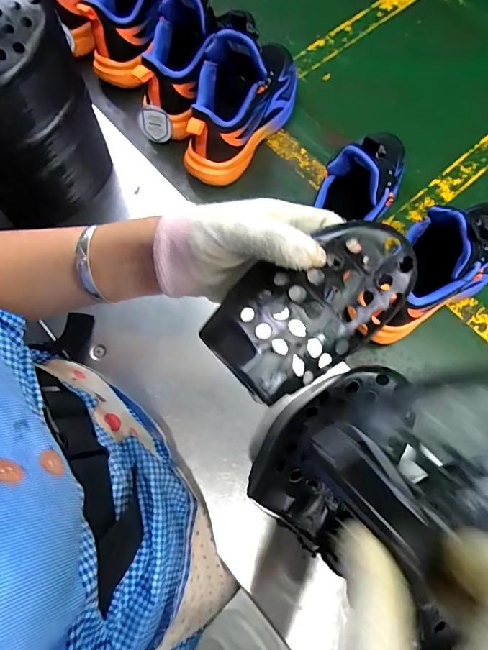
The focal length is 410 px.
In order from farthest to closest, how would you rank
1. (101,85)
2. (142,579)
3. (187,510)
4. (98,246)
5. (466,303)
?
1. (101,85)
2. (466,303)
3. (187,510)
4. (142,579)
5. (98,246)

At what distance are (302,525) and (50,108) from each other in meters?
0.463

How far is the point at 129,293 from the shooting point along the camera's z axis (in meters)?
0.305

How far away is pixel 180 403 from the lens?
0.461 m

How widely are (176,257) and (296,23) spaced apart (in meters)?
0.820

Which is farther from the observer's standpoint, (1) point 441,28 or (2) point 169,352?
(1) point 441,28

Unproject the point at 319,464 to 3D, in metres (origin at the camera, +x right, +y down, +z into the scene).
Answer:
(0.054, 0.099, 0.289)

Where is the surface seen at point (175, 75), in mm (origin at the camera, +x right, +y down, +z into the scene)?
(-88, -318, 517)

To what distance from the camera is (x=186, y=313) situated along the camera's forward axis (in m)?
0.491

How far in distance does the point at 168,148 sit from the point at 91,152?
12.7cm

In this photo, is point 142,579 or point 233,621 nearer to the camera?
point 142,579

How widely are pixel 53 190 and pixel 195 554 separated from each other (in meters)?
0.443

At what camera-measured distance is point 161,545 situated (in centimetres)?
36.6

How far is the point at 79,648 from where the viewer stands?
0.733 feet

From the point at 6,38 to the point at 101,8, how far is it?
23.2 centimetres

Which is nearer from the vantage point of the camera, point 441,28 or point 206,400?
point 206,400

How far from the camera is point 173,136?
575 millimetres

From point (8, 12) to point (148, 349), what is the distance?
1.147ft

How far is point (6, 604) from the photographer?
0.181 meters

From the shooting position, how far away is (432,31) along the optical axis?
679 mm

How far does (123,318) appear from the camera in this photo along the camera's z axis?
493 millimetres

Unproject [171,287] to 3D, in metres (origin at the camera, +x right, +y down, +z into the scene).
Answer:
(-0.051, -0.027, 0.285)

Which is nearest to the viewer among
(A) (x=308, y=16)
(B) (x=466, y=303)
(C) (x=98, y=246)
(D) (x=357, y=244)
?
(D) (x=357, y=244)
